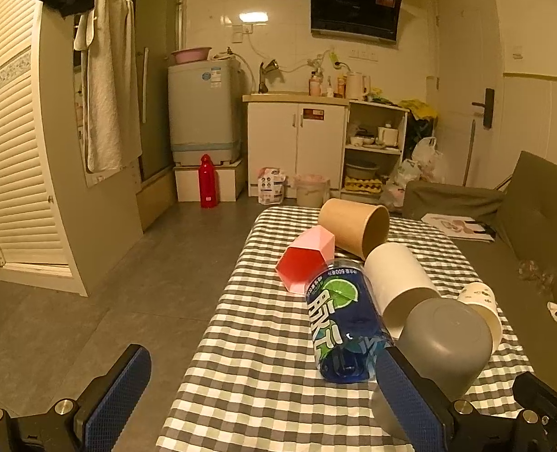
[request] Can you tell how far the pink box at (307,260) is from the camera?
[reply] About 315 mm from the camera.
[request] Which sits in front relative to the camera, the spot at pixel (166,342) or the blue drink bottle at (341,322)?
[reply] The blue drink bottle at (341,322) is in front.
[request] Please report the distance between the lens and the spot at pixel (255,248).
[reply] 431 mm.
